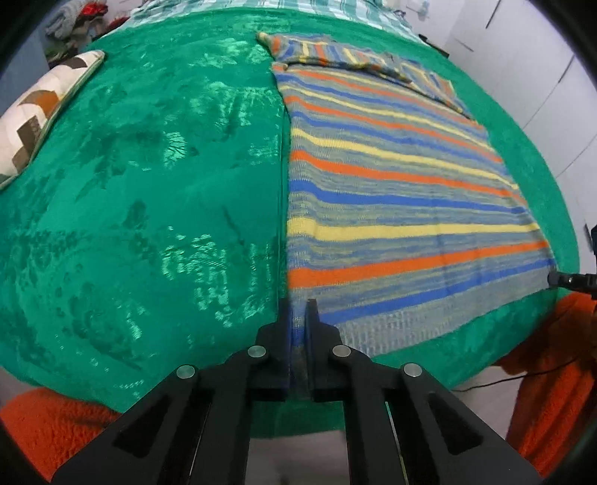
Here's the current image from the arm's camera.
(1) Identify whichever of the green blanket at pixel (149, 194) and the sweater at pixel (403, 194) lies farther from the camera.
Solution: the sweater
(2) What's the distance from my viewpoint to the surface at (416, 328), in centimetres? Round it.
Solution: about 13 centimetres
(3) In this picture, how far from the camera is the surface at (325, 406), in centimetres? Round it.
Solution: about 11 centimetres
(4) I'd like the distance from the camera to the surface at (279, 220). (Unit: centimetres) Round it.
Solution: about 14 centimetres
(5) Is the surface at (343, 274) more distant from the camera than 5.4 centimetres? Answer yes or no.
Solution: yes
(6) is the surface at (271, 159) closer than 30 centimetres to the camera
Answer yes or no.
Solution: yes
